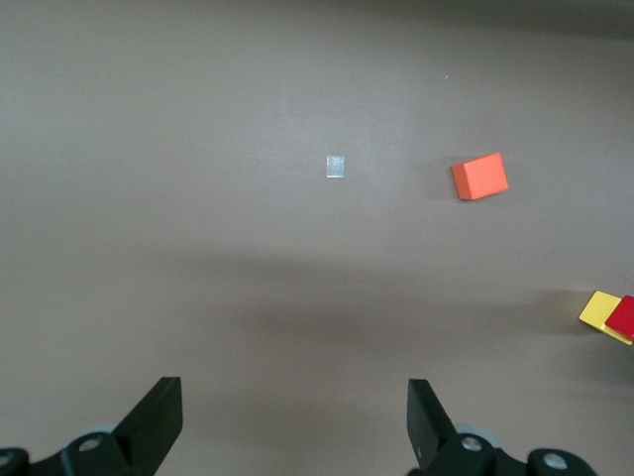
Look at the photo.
The actual distance between the spot at x=370, y=165 and the spot at x=97, y=144 is close to 39 cm.
The direct distance between the spot at x=352, y=15 and the spot at x=438, y=52 works out to 13 cm.
The spot at x=97, y=144 sits 54 cm from the camera.
The distance of the spot at x=579, y=100 from the spot at x=446, y=71 is about 19 cm.
In camera coordinates, the spot at x=370, y=165 has a depth of 54 cm.
